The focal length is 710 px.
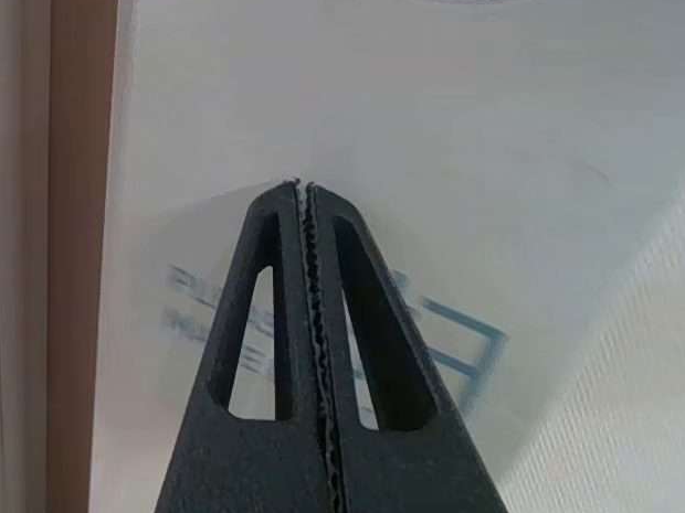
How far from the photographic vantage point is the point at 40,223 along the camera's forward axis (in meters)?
0.648

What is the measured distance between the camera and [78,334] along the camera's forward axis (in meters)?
0.752

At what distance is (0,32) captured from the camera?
1.683 ft

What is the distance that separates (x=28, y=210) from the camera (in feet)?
2.052

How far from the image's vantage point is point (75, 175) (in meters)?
0.643

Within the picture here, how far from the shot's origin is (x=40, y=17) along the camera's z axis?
1.782 feet

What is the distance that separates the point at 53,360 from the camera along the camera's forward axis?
0.751 m

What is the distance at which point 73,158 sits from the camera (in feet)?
2.058

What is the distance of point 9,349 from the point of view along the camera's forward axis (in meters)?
0.680
